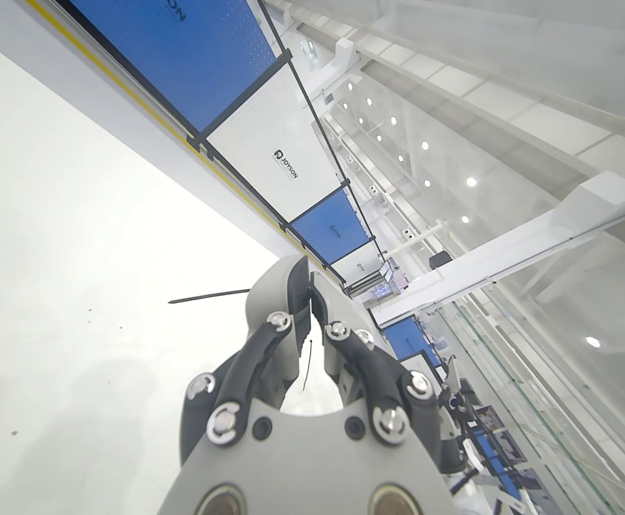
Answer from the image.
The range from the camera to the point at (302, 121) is 1.8 m.
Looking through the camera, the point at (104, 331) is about 0.2 m away.
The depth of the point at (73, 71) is 1.1 m.
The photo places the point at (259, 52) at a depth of 1.7 m.
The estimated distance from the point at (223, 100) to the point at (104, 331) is 2.3 m.
